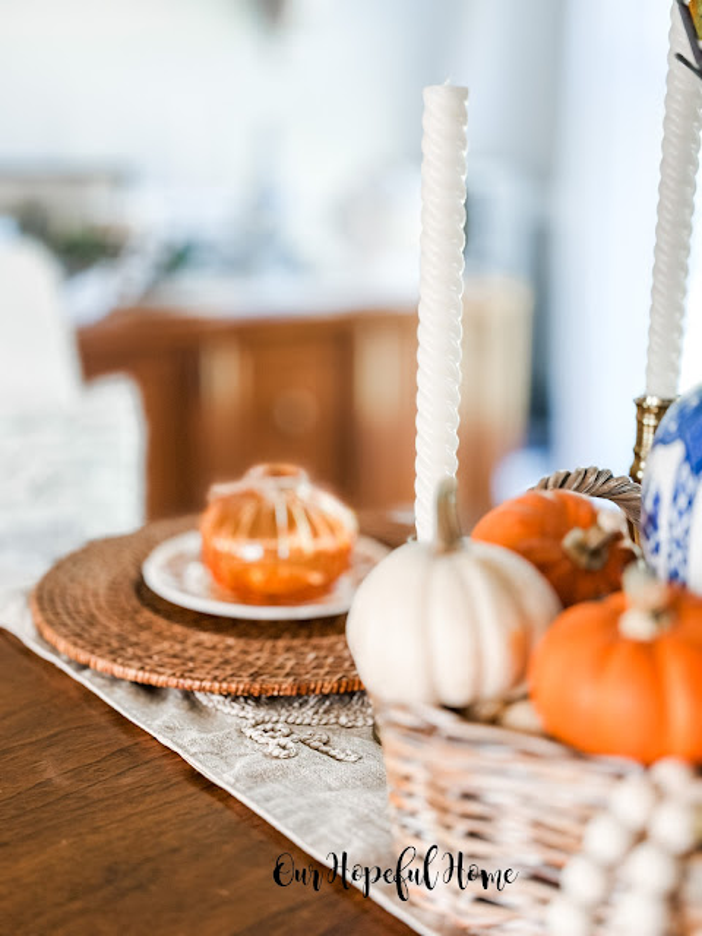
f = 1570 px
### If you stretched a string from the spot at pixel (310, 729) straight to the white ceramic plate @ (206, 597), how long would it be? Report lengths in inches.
6.9 in

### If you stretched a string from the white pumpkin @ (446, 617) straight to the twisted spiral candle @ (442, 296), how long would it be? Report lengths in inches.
8.1 in

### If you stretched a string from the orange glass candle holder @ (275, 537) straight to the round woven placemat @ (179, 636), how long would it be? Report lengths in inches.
4.0 in

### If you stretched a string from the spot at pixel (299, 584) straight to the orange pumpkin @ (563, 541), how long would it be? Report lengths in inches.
12.3 in

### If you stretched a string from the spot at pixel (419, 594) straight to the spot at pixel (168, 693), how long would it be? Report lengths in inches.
10.8 in

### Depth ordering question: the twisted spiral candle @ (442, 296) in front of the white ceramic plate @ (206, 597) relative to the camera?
yes

